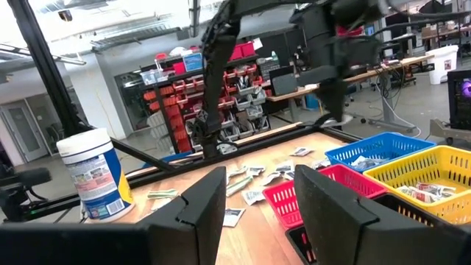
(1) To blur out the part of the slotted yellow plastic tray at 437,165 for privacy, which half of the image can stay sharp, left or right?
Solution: left
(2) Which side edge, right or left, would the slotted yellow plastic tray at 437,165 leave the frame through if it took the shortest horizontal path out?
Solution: right
